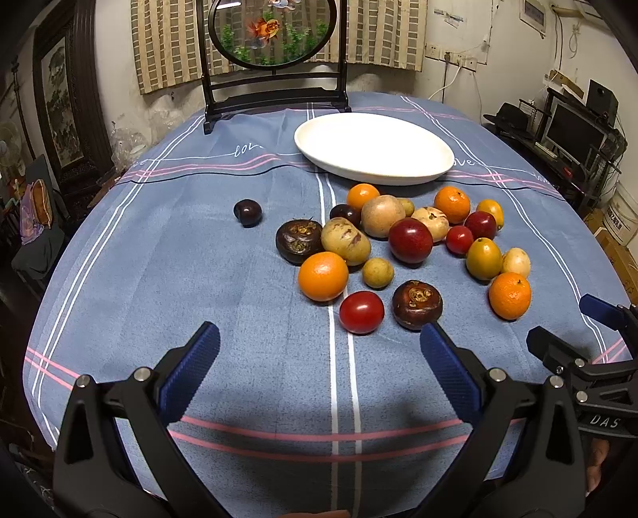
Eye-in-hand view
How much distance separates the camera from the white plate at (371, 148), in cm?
about 37.6cm

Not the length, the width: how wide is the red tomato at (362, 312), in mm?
about 32mm

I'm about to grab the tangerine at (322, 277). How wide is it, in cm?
about 3.7cm

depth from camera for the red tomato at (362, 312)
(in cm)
about 16.1cm

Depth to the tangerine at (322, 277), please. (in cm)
about 17.5cm

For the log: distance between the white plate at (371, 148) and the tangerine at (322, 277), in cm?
about 29.0cm

